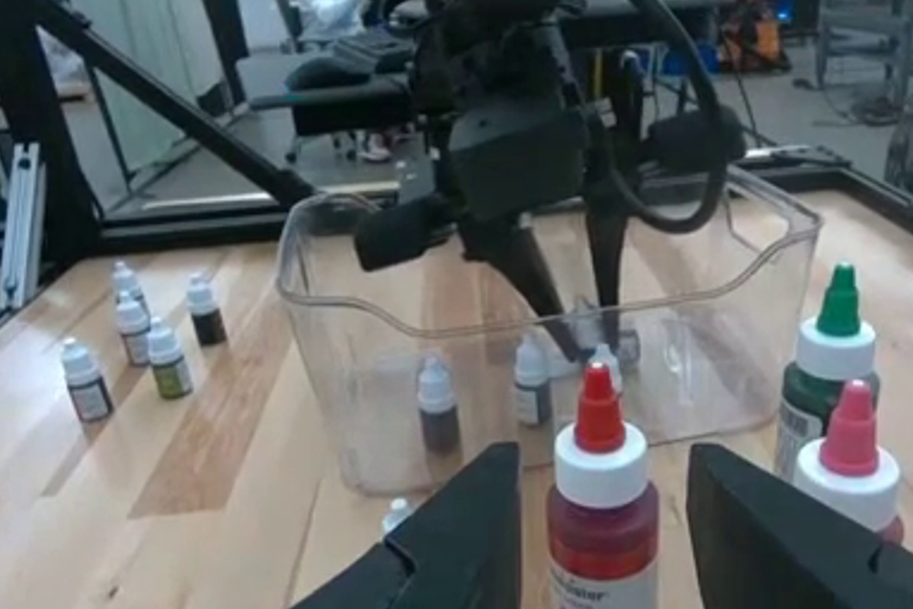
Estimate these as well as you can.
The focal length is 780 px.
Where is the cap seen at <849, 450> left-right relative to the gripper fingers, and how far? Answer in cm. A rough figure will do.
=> Around 8 cm right.
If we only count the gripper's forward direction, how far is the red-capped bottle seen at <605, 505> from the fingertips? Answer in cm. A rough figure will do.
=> About 9 cm, forward only.
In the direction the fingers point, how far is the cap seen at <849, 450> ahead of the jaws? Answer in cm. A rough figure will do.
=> 10 cm.
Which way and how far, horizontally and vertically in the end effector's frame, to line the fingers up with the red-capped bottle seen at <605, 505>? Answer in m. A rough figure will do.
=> It's 0.01 m right and 0.07 m down in the gripper's frame.
